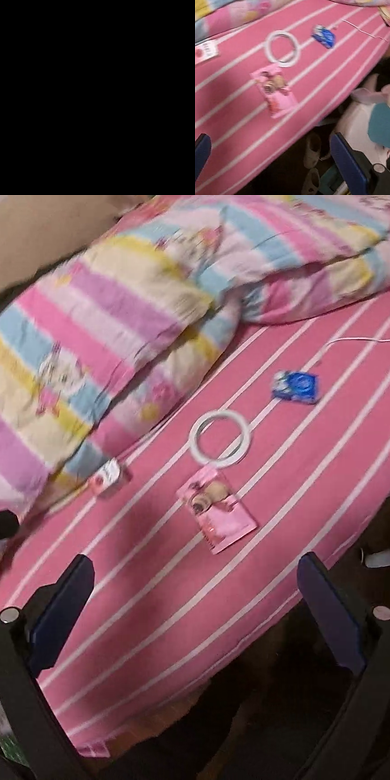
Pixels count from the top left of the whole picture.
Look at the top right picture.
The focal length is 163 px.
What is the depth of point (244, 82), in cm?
38.8
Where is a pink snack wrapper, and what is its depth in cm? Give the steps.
Position in the image: (275, 89)
Endpoints: (264, 67), (286, 112)
Size in pixels = sqrt((286 - 264)^2 + (112 - 67)^2) = 50 px
Actual size: about 12.5 cm
Depth = focal length * actual size / size in pixels = 163 * 12.5 / 50 = 40.8 cm
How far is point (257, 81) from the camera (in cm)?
39.2
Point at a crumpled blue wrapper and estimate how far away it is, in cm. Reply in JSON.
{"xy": [324, 36], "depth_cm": 46.3}
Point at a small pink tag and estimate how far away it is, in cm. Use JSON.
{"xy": [204, 52], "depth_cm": 32.0}
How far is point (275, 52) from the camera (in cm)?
42.3
